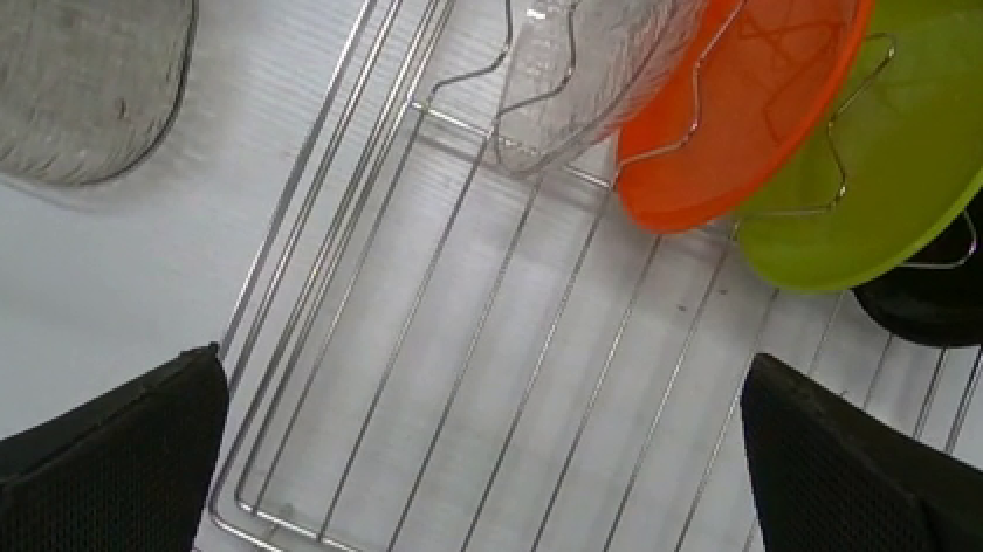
Input: Would turning the camera right swing it away from or toward the green plate near (x=906, y=118)?
Output: toward
Input: If you were aiming the camera, would you swing it left or right to put the orange plate near (x=766, y=47) dead centre?
Output: right
Input: Pushing the orange plate near (x=766, y=47) rightward: does that bring it nearer the image centre?
Output: no
